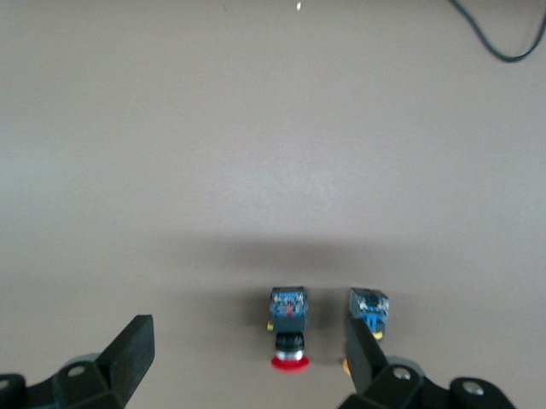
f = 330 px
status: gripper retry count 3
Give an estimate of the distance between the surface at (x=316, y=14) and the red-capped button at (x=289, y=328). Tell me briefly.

It's about 33cm.

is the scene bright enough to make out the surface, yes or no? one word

Yes

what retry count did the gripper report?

The gripper reported a retry count of 3.

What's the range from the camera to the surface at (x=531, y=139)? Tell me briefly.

I'd estimate 34cm.

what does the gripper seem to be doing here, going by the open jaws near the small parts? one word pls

Grasping

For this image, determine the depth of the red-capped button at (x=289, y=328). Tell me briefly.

It's roughly 32cm from the lens.

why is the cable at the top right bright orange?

It isn't orange, it's dark.

